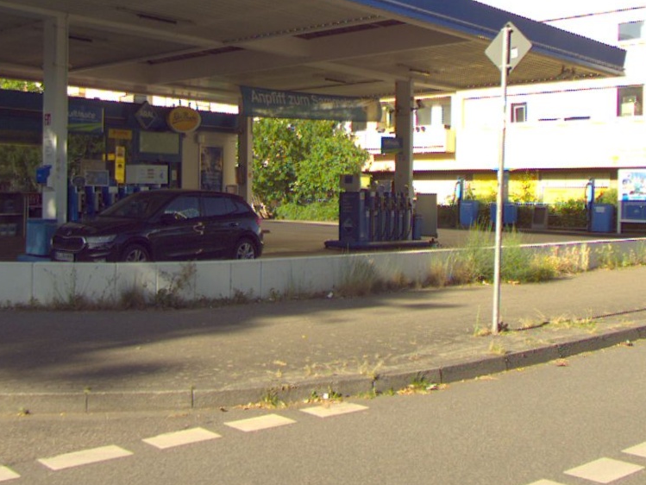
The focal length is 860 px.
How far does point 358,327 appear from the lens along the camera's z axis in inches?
367

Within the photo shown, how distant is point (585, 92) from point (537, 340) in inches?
1229

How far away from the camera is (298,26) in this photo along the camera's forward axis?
682 inches

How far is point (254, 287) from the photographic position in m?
11.3

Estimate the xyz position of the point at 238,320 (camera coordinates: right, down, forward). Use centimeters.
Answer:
(-95, 83, 945)

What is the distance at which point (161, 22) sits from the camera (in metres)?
16.9

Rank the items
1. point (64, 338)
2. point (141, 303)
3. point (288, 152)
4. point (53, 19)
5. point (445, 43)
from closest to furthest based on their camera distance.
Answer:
point (64, 338) < point (141, 303) < point (53, 19) < point (445, 43) < point (288, 152)

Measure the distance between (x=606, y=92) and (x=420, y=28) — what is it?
20.7m

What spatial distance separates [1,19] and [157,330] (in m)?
10.3

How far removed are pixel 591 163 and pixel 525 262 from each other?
2519 cm

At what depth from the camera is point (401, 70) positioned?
24099 mm

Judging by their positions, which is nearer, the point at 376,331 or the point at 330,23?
the point at 376,331

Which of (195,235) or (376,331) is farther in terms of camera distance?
(195,235)

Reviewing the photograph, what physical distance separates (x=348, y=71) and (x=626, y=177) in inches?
553

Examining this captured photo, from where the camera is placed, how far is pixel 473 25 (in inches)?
691

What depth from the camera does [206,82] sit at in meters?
26.1

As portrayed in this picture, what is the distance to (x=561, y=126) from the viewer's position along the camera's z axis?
3858 centimetres

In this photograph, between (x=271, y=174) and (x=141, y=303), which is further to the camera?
(x=271, y=174)

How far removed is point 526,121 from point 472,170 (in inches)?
157

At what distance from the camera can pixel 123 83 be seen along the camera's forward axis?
85.5 feet

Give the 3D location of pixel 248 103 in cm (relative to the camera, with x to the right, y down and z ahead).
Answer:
(-166, -295, 1882)

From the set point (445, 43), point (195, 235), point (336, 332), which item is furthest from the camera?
point (445, 43)

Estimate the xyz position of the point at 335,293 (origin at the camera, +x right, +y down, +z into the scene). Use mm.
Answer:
(134, 683, 12113)
